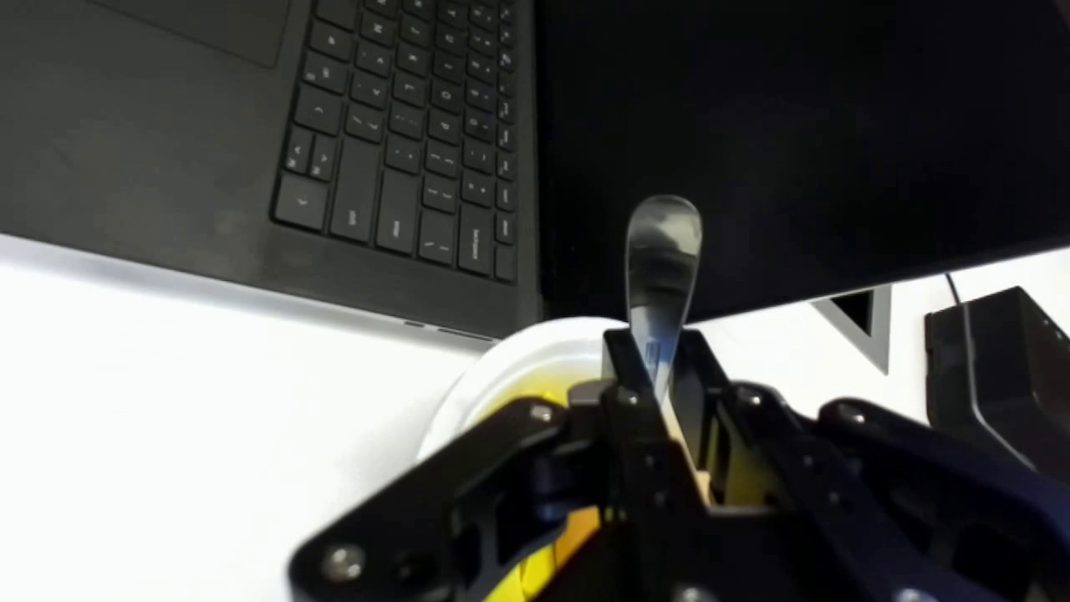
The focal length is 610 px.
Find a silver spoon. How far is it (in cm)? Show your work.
Pixel: (666, 220)
Opposite edges: (627, 293), (689, 302)
Apparent size = √((689 - 627)² + (302 - 293)²) = 63 px
Real size ≈ 1.7 cm
Distance = focal length · real size / apparent size = 610 · 1.7 / 63 = 16.5 cm
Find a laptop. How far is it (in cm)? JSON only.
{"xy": [388, 157], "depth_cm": 26.7}
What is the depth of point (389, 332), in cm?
24.7
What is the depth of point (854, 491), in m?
0.092
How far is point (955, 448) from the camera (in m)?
0.110
